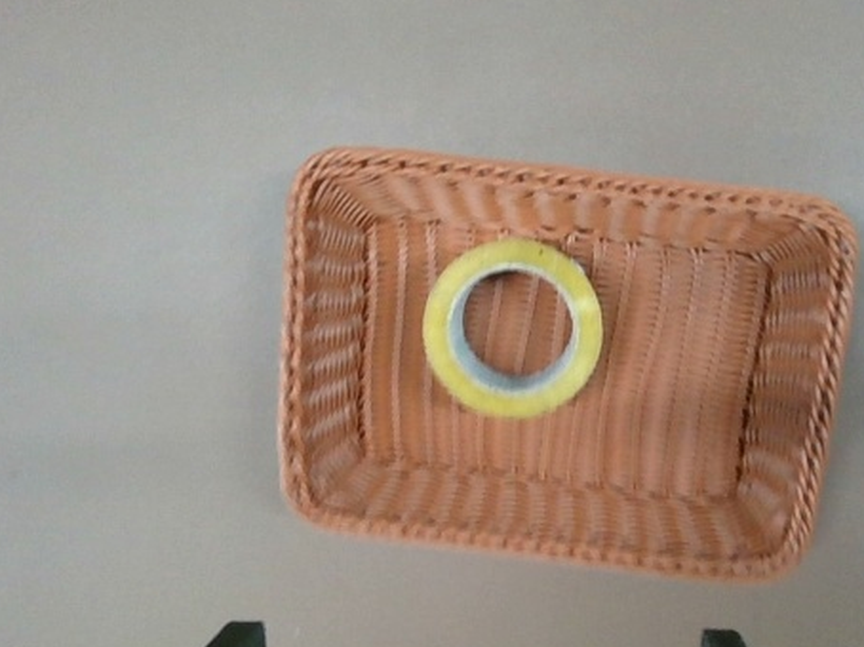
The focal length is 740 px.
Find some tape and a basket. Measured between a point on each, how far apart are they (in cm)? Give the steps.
Tape: at (510, 404), depth ≈ 47.2 cm
Basket: at (547, 174), depth ≈ 43.4 cm
Difference in the image plane ≈ 13.8 cm
Depth difference = 47.2 − 43.4 = 3.8 cm
Straight-line distance = √(difference in the image plane² + depth difference²) = √(13.8² + 3.8²) = 14.3 cm
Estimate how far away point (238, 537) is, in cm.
55.1
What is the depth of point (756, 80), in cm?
47.5
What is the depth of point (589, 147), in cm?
48.9
